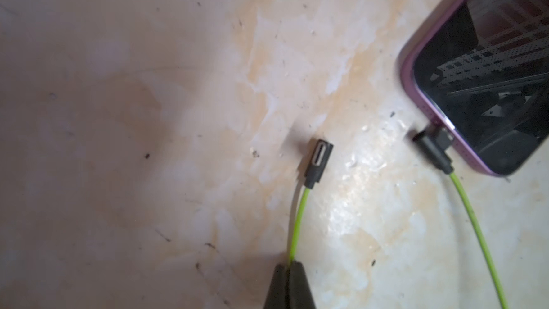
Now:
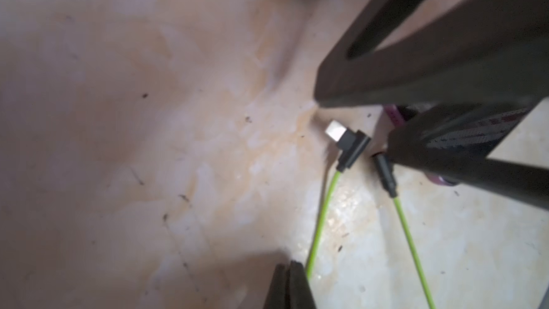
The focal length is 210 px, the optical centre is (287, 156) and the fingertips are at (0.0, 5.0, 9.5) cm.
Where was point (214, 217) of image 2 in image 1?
[242, 257]
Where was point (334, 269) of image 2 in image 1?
[369, 282]
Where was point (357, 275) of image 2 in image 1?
[394, 284]
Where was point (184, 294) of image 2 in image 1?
out of view
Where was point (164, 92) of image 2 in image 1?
[164, 147]
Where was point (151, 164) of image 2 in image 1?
[172, 221]
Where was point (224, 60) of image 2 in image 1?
[216, 94]
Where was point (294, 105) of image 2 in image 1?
[303, 125]
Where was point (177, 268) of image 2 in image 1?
[219, 306]
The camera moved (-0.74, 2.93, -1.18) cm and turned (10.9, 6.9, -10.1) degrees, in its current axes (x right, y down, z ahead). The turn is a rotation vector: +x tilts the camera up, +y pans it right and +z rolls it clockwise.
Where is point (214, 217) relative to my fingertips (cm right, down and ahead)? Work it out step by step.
Same point in image 1: (242, 257)
Lens distortion: small
With the camera's turn undone = (242, 257) rotated by (-10.9, -6.9, 10.1) degrees = (183, 303)
Shift in y = 303 - 217 = 86 px
Pixels from centre = 303 - 156 = 147 px
Depth = (focal length * move down - pixels from centre * move ahead) / shift = (210 * 2.93 - 147 * (-1.18)) / 86 = (615.3 - (-173.46)) / 86 = 788.76 / 86 = 9.2 cm
Right of the camera: about -3.2 cm
Down from the camera: about 2.5 cm
Offset = (right, down, depth) - fingertips = (-3.2, 2.5, 9.2) - (0.0, 5.0, 9.5) = (-3.2, -2.5, -0.3) cm
Would closing now pinch that exact spot? no
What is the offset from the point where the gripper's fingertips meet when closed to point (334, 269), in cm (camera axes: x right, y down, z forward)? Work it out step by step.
Same point in image 1: (369, 282)
Lens distortion: small
With the camera's turn undone = (369, 282) rotated by (-10.9, -6.9, 10.1) degrees = (322, 350)
Shift in y = 350 - 269 = 81 px
Pixels from centre = 350 - 156 = 194 px
Depth = (focal length * move down - pixels from centre * move ahead) / shift = (210 * 2.93 - 194 * (-1.18)) / 81 = (615.3 - (-228.92)) / 81 = 844.22 / 81 = 10.4 cm
Right of the camera: about 2.3 cm
Down from the camera: about 5.2 cm
Offset = (right, down, depth) - fingertips = (2.3, 5.2, 10.4) - (0.0, 5.0, 9.5) = (2.3, 0.2, 0.9) cm
Would closing now pinch that exact spot? maybe
